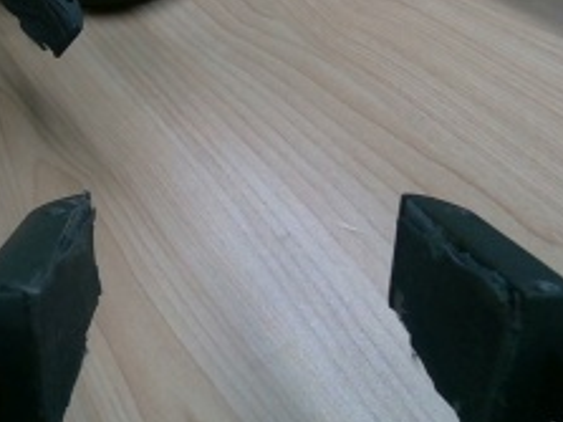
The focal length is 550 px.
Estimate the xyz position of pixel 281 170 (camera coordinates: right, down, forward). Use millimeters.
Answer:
(-1, -16, 214)

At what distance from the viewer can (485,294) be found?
77 mm

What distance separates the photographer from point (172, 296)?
0.185m

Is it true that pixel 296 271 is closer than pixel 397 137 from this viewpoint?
Yes

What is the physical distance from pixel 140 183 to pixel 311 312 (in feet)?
0.279

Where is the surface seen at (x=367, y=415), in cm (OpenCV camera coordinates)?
(2.4, 5.9, 16.3)

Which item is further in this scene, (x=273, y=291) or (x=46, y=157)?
(x=46, y=157)

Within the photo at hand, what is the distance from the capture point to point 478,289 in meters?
0.079

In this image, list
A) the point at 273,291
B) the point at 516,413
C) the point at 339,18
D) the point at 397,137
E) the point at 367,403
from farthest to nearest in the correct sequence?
the point at 339,18, the point at 397,137, the point at 273,291, the point at 367,403, the point at 516,413

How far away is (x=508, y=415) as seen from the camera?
77 millimetres

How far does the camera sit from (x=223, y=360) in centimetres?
17.3

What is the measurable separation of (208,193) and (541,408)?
0.490 ft

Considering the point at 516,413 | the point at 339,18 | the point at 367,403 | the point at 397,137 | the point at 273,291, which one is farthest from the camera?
the point at 339,18

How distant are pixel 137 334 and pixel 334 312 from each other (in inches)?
2.55

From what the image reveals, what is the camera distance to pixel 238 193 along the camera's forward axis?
0.685ft

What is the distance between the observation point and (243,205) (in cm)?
20.5

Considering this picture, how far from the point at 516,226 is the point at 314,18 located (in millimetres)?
133

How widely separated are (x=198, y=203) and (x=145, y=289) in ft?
0.129

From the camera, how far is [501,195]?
0.669ft

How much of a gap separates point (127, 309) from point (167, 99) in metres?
0.100

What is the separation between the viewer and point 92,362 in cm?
17.3

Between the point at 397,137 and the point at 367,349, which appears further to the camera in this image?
the point at 397,137

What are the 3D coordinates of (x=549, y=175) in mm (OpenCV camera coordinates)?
(93, -13, 208)
